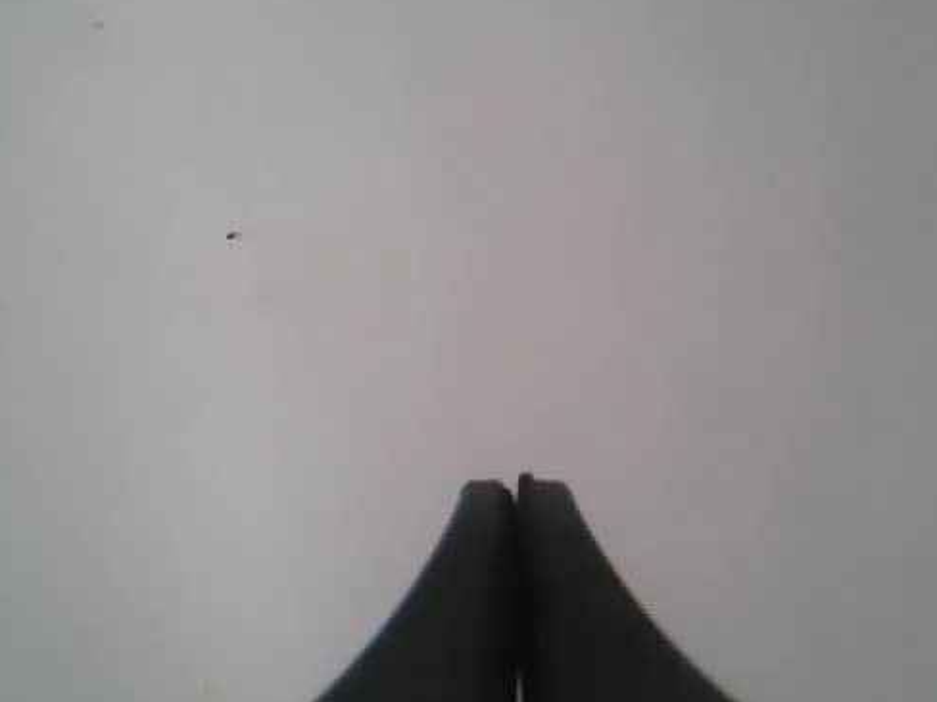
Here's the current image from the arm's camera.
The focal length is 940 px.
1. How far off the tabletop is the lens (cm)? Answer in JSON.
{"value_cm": 21.0}
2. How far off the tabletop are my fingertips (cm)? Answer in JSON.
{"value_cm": 9.9}
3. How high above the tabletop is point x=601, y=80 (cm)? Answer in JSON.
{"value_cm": 0.0}
